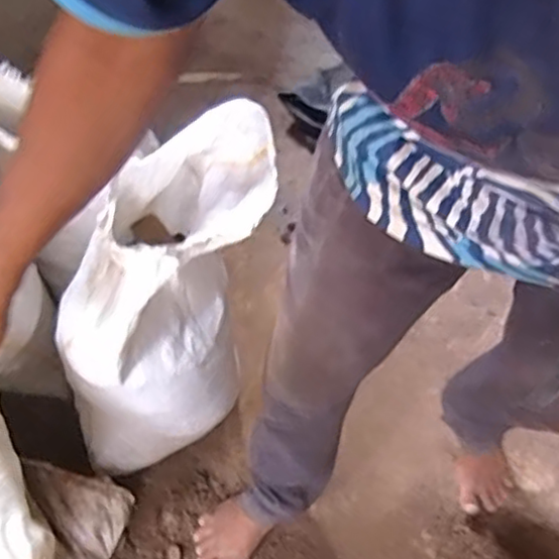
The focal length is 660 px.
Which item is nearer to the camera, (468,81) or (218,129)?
(468,81)

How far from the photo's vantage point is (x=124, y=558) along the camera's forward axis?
1.000 metres

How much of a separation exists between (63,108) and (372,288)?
0.359 m

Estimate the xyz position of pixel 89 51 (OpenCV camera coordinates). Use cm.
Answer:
(-12.4, -14.7, 41.1)

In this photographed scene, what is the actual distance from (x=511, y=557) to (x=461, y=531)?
3.26 inches

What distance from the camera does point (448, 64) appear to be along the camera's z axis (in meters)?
0.322

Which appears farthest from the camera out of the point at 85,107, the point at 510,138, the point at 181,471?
the point at 181,471

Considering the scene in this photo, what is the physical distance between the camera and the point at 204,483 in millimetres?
1121

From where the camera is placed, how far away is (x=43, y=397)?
1129mm

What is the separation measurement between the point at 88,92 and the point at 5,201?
4.53 inches

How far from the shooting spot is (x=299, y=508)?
3.344 feet

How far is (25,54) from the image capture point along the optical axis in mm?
1495

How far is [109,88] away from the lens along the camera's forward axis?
1.408 feet

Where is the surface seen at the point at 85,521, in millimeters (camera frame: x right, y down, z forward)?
(-297, 368, 959)

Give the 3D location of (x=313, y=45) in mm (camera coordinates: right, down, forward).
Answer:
(81, -640, 1850)

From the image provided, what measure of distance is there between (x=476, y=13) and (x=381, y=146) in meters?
0.297

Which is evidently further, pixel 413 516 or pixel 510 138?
pixel 413 516

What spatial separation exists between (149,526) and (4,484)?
0.402m

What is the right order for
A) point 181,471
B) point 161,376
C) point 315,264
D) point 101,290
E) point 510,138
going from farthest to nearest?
point 181,471, point 161,376, point 101,290, point 315,264, point 510,138

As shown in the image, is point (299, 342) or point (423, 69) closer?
point (423, 69)

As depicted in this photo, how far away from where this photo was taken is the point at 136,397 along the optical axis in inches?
34.23

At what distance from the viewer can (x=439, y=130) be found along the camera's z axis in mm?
376

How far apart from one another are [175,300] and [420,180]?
15.24 inches
